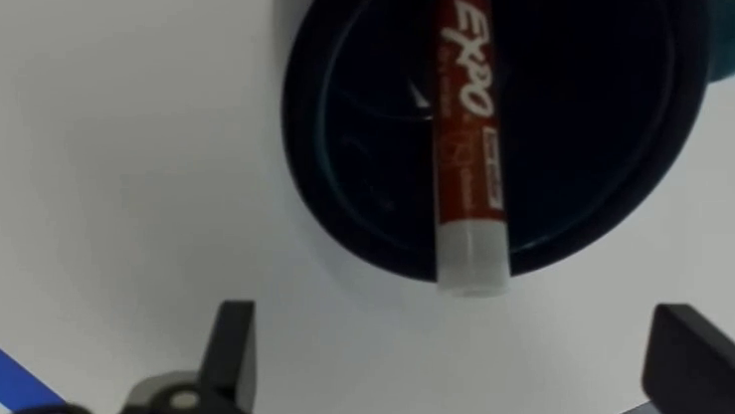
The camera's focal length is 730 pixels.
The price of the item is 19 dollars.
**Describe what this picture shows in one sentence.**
A reddish-brown Expo marker with a whitish end lies across a dark round container on a white surface, with dark gripper fingers at the lower edges.

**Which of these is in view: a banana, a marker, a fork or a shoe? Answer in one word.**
Marker

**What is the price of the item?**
19 dollars

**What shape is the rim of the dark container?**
Round, like a circle

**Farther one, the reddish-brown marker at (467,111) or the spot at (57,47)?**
The spot at (57,47).

